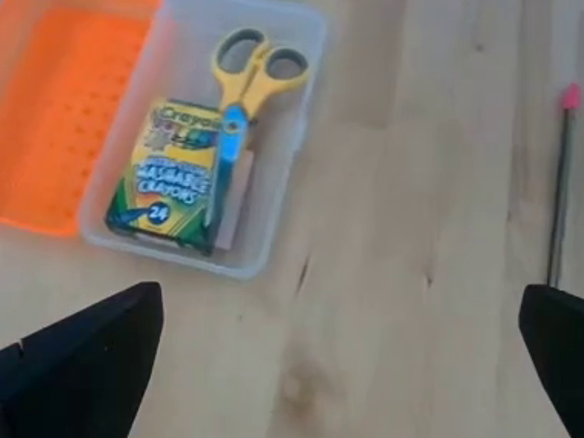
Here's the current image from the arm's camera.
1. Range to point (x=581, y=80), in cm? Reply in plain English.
The camera is separated from point (x=581, y=80) by 40 centimetres.
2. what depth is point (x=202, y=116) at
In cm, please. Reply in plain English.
The depth of point (x=202, y=116) is 36 centimetres.
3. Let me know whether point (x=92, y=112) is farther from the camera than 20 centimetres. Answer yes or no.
Yes.
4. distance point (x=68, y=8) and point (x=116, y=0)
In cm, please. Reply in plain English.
A string stretched from point (x=68, y=8) to point (x=116, y=0) would measure 5 centimetres.
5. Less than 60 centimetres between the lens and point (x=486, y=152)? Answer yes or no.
Yes.
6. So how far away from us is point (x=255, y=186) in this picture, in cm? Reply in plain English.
The z-distance from the camera to point (x=255, y=186) is 38 centimetres.
